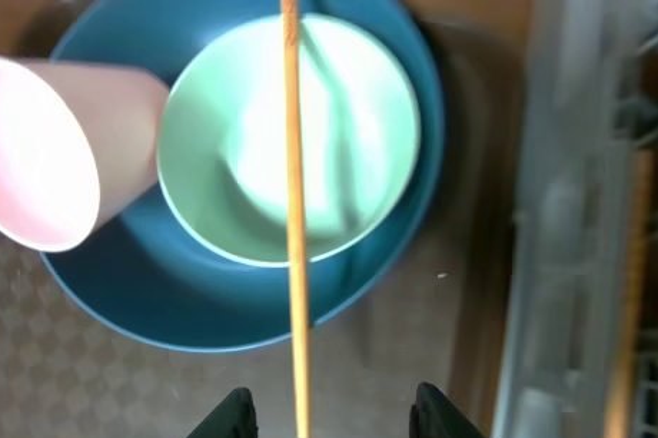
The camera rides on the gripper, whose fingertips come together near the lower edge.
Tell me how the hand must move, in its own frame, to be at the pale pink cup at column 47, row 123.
Left by 10.6 cm, up by 4.4 cm, forward by 10.8 cm.

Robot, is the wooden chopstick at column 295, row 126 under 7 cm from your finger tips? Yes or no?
No.

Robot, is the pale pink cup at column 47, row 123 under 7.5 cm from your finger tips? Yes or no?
No.

